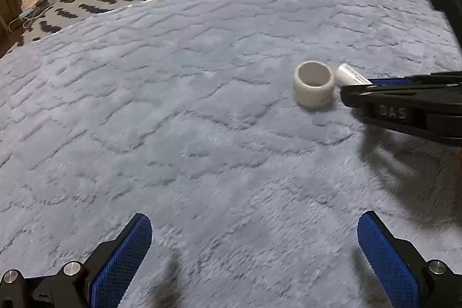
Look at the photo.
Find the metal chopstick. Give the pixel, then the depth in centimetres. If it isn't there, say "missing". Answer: missing
Point to the fluffy grey blanket. If it isn't there, say "missing". Answer: 194,146
